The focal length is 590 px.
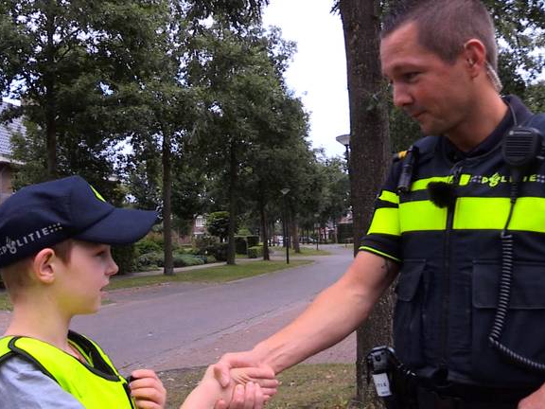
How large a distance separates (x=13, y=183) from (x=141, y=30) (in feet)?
41.5

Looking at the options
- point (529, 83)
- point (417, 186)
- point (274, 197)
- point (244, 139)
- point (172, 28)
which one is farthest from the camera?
point (274, 197)

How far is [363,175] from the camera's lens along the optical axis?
203 inches

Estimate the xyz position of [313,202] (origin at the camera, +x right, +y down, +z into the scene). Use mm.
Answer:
(2512, -145, 36713)

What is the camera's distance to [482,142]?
6.06ft

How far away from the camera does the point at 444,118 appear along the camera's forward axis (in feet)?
5.99

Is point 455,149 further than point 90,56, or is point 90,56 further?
point 90,56

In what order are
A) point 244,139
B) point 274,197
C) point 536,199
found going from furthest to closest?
point 274,197 > point 244,139 > point 536,199

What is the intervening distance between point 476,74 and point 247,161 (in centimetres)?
2892

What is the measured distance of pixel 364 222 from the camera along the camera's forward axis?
5082 mm

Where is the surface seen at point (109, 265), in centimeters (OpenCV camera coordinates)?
(-50, 19, 178)

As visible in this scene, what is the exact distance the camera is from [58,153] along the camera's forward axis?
20.6m

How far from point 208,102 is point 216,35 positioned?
2628 mm

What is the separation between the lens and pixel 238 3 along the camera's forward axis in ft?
20.9

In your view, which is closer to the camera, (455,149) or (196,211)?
(455,149)

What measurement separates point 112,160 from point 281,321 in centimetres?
1184

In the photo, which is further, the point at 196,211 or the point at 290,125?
the point at 196,211

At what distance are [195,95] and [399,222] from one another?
1783 cm

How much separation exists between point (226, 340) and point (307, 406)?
15.9ft

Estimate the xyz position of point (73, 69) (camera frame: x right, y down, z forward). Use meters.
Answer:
(-5.70, -3.86, 16.71)

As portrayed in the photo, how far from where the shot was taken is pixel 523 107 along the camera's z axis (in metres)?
1.90

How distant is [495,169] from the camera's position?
176 cm

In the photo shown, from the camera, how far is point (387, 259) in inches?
81.7
